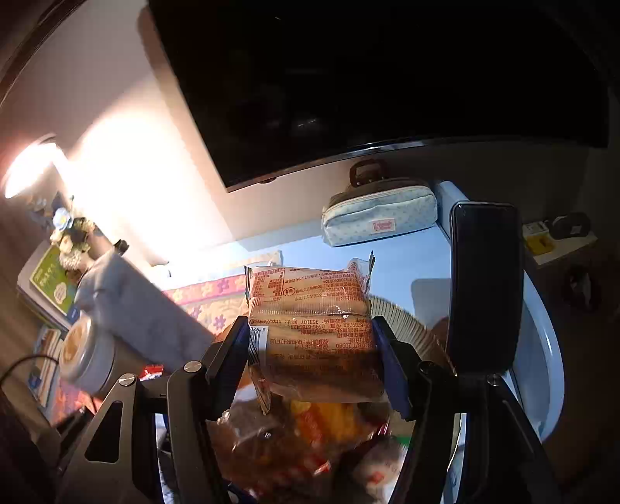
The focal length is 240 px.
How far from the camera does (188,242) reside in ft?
1.734

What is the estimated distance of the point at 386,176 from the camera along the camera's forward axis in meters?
0.393

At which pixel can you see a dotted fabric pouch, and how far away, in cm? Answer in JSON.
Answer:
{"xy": [381, 217], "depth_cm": 36.2}

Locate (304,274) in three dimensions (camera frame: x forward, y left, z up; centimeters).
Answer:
(12.6, 0.2, -0.8)

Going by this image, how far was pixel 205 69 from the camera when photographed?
20.0 cm

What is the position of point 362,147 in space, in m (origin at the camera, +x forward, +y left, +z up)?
(0.281, -0.071, 0.144)

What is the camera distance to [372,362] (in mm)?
94

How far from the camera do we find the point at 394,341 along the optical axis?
90mm

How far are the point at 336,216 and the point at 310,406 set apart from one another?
28.4 cm

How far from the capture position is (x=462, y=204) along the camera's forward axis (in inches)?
6.84

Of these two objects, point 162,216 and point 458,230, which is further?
point 162,216

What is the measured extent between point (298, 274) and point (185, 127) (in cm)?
39.1

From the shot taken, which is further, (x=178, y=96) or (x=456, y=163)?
(x=456, y=163)

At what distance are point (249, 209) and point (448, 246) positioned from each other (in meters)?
0.380

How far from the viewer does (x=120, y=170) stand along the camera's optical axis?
1.242 ft

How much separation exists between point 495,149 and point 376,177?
0.938 ft

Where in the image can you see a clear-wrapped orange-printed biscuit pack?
[310, 329]

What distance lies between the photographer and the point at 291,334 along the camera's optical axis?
0.330 feet

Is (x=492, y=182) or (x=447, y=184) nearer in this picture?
(x=447, y=184)
